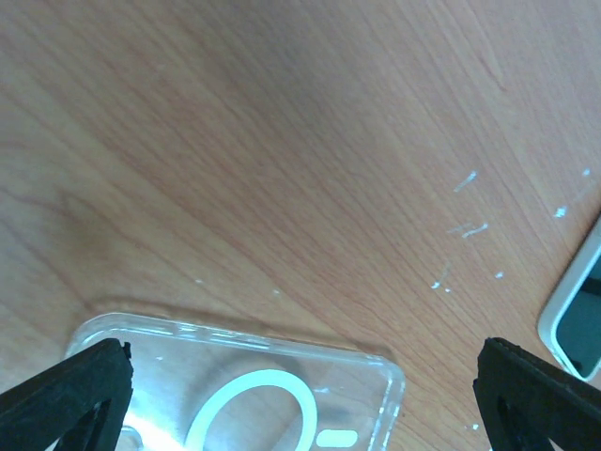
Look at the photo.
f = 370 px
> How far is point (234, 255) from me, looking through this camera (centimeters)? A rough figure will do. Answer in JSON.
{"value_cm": 15}
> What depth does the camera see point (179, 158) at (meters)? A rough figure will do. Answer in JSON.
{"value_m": 0.13}
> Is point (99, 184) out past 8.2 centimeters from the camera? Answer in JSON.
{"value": true}
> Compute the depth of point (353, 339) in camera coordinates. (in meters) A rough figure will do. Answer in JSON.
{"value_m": 0.18}
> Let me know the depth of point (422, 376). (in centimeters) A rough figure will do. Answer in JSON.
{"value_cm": 20}
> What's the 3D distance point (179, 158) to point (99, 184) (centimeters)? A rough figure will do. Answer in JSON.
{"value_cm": 3}
